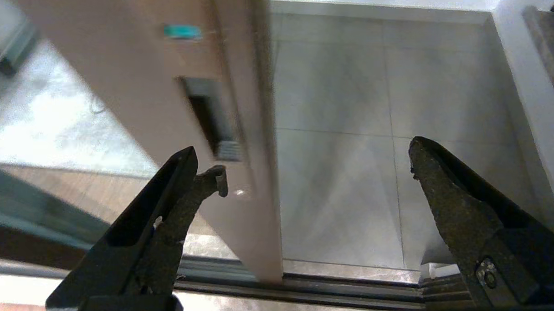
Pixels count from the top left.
**Kindly provide the distance between the surface at <27, 144> and the sill track located at <335, 289>.**
The actual distance between the surface at <27, 144> and the sill track located at <335, 289> is close to 1.49 meters.

**Kindly provide the distance between the surface at <441, 42> and the surface at <464, 108>.**
The actual distance between the surface at <441, 42> and the surface at <464, 108> is close to 0.38 meters.

**Kindly provide the distance between the surface at <437, 45> and the surface at <409, 120>.**
The actual distance between the surface at <437, 45> and the surface at <409, 120> is close to 0.46 meters.

**Kindly provide the distance between the surface at <409, 81> and the surface at <489, 111>.**
The actual distance between the surface at <409, 81> and the surface at <489, 111> is close to 0.37 meters.

